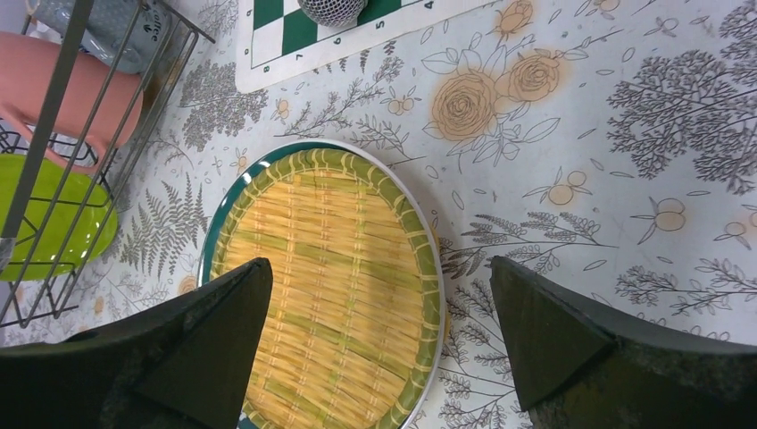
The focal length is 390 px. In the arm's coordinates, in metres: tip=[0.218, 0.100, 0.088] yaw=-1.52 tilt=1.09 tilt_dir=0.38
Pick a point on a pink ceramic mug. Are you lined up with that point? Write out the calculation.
Pink ceramic mug: pixel (27, 53)
Spot straight below the gripper: (429, 266)
Offset right in the image ≈ -0.323 m
Offset up in the image ≈ 0.174 m
Image right, in the arm's axes = (cos(yaw), sin(yaw)) = (cos(-1.52), sin(-1.52)) = (0.051, -0.999)
Image up, in the arm's axes = (-sin(yaw), cos(yaw)) = (0.999, 0.051)
Move = offset right × image right + offset up × image up = -0.323 × (0.051, -0.999) + 0.174 × (0.999, 0.051) = (0.157, 0.332) m
Goal = tip + move = (0.218, 0.100) + (0.157, 0.332) = (0.375, 0.432) m
Distance to move = √(0.157² + 0.332²) = 0.367 m
Lined up (within 0.02 m)? 0.367 ≥ 0.02, so no
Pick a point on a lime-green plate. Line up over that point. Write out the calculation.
Lime-green plate: pixel (12, 161)
Spot straight below the gripper: (429, 266)
Offset right in the image ≈ -0.370 m
Offset up in the image ≈ 0.092 m
Image right, in the arm's axes = (cos(yaw), sin(yaw)) = (cos(-1.52), sin(-1.52)) = (0.051, -0.999)
Image up, in the arm's axes = (-sin(yaw), cos(yaw)) = (0.999, 0.051)
Move = offset right × image right + offset up × image up = -0.370 × (0.051, -0.999) + 0.092 × (0.999, 0.051) = (0.073, 0.374) m
Goal = tip + move = (0.218, 0.100) + (0.073, 0.374) = (0.291, 0.474) m
Distance to move = √(0.073² + 0.374²) = 0.381 m
Lined up to begin with (within 0.02 m)? 0.381 ≥ 0.02, so no
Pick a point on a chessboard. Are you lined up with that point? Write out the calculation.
Chessboard: pixel (287, 45)
Spot straight below the gripper: (429, 266)
Offset right in the image ≈ -0.139 m
Offset up in the image ≈ 0.178 m
Image right, in the arm's axes = (cos(yaw), sin(yaw)) = (cos(-1.52), sin(-1.52)) = (0.051, -0.999)
Image up, in the arm's axes = (-sin(yaw), cos(yaw)) = (0.999, 0.051)
Move = offset right × image right + offset up × image up = -0.139 × (0.051, -0.999) + 0.178 × (0.999, 0.051) = (0.171, 0.148) m
Goal = tip + move = (0.218, 0.100) + (0.171, 0.148) = (0.389, 0.248) m
Distance to move = √(0.171² + 0.148²) = 0.226 m
Lined up (within 0.02 m)? 0.226 ≥ 0.02, so no
